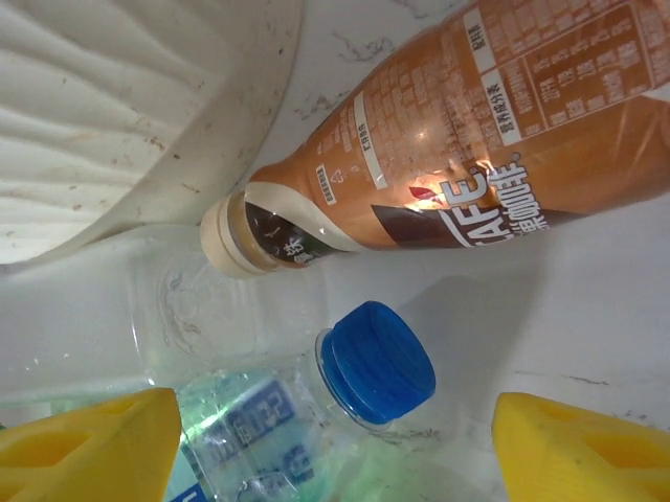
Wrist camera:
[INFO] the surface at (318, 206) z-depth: 5 in.
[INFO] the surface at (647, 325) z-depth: 5 in.
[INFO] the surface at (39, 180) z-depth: 4 in.
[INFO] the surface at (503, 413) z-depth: 4 in.
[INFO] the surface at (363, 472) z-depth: 6 in.
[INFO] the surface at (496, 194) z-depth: 4 in.
